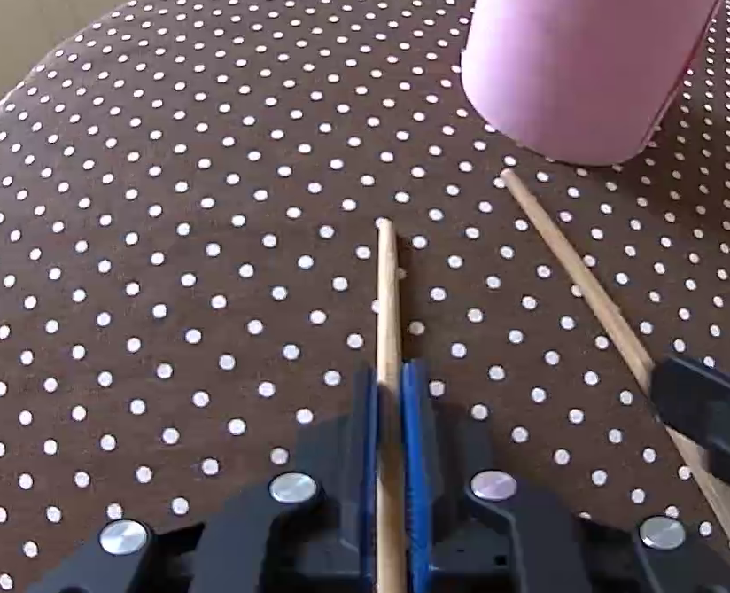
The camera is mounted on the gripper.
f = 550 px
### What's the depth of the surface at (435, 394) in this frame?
Maybe 12.9 centimeters.

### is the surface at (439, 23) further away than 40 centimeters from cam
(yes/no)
No.

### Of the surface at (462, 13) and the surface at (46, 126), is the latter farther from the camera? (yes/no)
No.

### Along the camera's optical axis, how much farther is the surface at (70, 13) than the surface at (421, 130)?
Depth difference is 77.6 centimeters.

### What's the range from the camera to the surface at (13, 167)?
Roughly 15.8 centimeters from the viewpoint.

